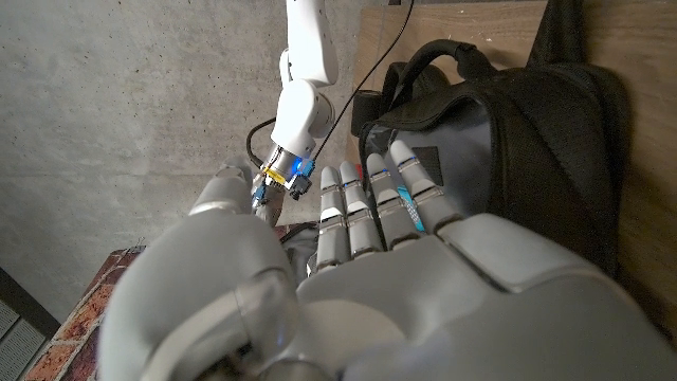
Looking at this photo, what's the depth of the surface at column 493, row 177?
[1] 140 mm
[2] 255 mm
1
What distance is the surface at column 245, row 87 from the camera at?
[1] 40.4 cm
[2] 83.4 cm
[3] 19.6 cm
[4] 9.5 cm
2
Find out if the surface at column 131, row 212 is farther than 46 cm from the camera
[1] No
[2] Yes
2
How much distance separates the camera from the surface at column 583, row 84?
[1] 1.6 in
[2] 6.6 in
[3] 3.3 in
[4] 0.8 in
2
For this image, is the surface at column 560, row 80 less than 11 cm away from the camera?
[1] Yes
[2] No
2
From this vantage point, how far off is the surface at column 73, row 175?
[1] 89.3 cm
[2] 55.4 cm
1
